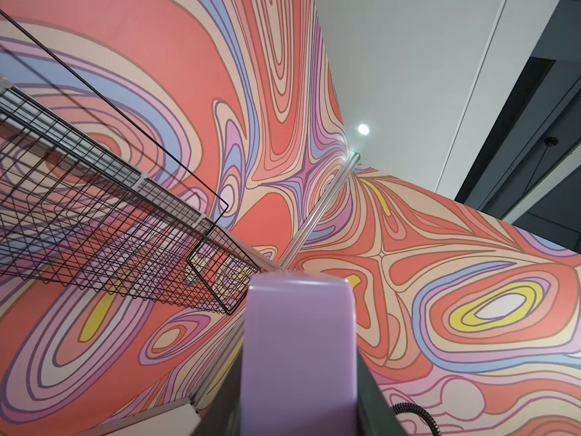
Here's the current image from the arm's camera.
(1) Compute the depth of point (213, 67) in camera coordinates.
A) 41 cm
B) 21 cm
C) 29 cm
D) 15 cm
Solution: A)
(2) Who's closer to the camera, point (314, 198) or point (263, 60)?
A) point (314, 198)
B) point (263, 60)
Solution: B)
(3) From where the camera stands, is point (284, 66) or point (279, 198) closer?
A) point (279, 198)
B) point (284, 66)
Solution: B)
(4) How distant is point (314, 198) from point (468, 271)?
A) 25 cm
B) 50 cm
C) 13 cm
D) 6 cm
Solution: B)
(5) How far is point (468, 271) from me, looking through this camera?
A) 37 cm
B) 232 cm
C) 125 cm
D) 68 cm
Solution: D)
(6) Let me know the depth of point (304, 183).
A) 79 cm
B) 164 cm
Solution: A)
